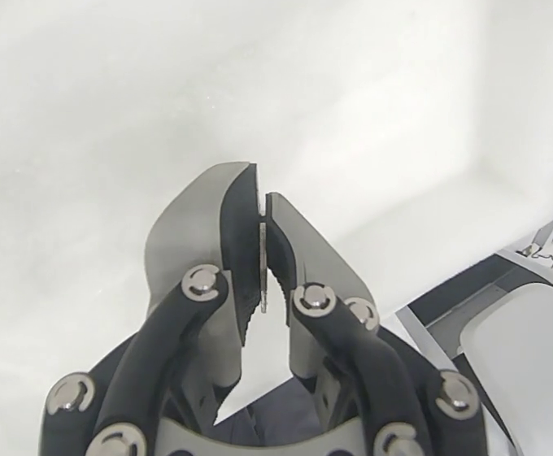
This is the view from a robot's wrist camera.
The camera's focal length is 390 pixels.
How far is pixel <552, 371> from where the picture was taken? The depth of pixel <552, 371> is 17.3 inches.
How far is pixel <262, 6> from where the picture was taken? The depth of pixel <262, 6> is 4.1 inches.
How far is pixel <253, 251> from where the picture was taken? The depth of pixel <253, 251> is 4.8 inches.
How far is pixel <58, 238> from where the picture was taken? The depth of pixel <58, 238> is 5.0 inches.
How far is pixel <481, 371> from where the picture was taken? The depth of pixel <481, 371> is 19.4 inches.
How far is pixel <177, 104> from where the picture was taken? The depth of pixel <177, 104> is 4.5 inches.
